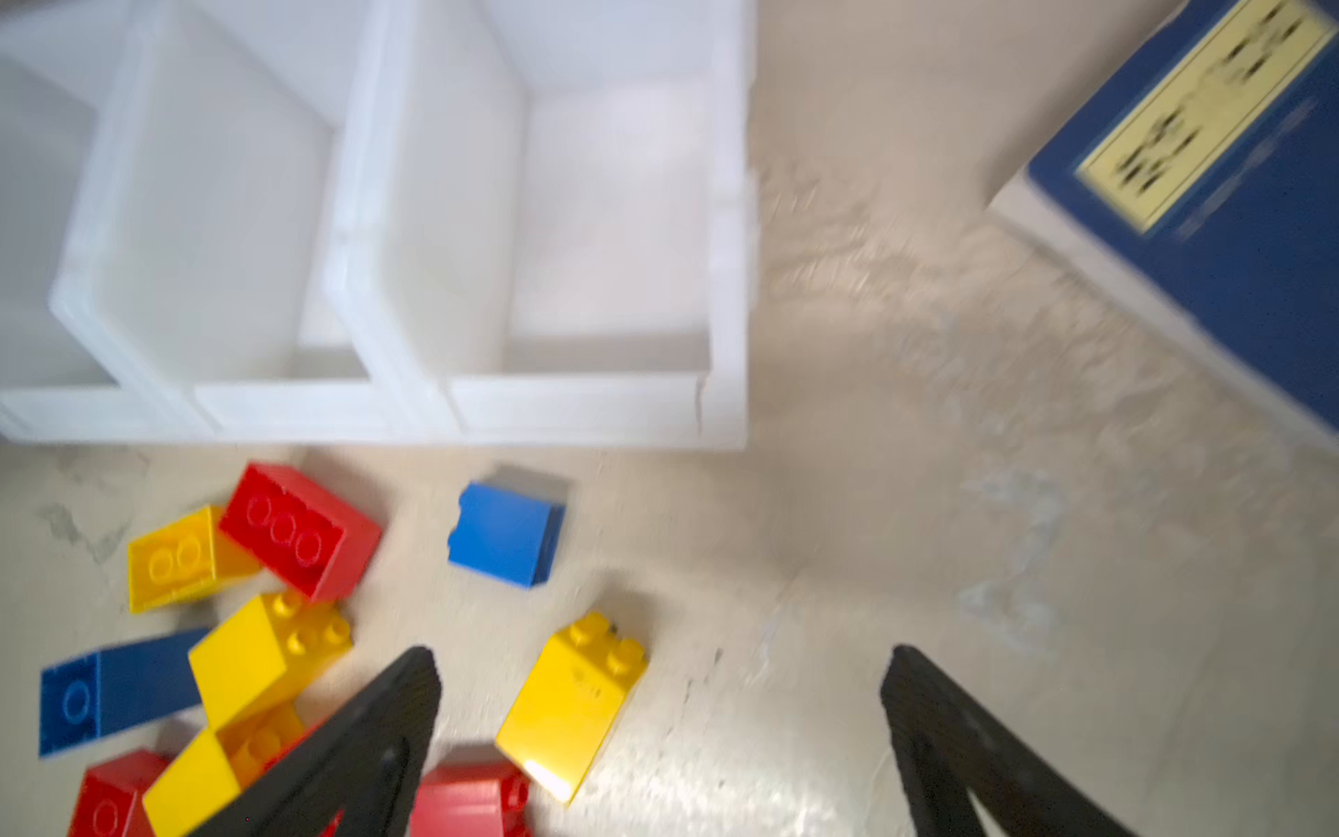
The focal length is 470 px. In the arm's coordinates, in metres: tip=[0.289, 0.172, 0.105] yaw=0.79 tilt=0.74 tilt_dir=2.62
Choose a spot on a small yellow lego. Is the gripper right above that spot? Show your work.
Small yellow lego: pixel (272, 649)
Spot straight below the gripper: (712, 612)
Gap right in the image ≈ -0.169 m
Gap up in the image ≈ -0.014 m
Image right, in the arm's axes = (cos(yaw), sin(yaw)) = (cos(0.79), sin(0.79)) = (0.704, 0.710)
Image up, in the arm's axes = (-sin(yaw), cos(yaw)) = (-0.710, 0.704)
Move = gap right × image right + gap up × image up = -0.169 × (0.704, 0.710) + (-0.014) × (-0.710, 0.704) = (-0.109, -0.130) m
New position = tip + move = (0.289, 0.172) + (-0.109, -0.130) = (0.180, 0.042) m
Distance to move = √((-0.109)² + (-0.130)²) = 0.170 m
Lined up (within 0.02 m)? 0.170 ≥ 0.02, so no
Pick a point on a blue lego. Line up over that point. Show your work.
Blue lego: pixel (114, 690)
Spot straight below the gripper: (712, 612)
Gap right in the image ≈ -0.237 m
Gap up in the image ≈ -0.029 m
Image right, in the arm's axes = (cos(yaw), sin(yaw)) = (cos(0.79), sin(0.79)) = (0.704, 0.710)
Image up, in the arm's axes = (-sin(yaw), cos(yaw)) = (-0.710, 0.704)
Move = gap right × image right + gap up × image up = -0.237 × (0.704, 0.710) + (-0.029) × (-0.710, 0.704) = (-0.146, -0.189) m
New position = tip + move = (0.289, 0.172) + (-0.146, -0.189) = (0.143, -0.017) m
Distance to move = √((-0.146)² + (-0.189)²) = 0.239 m
Lined up to begin with (within 0.02 m)? 0.239 ≥ 0.02, so no
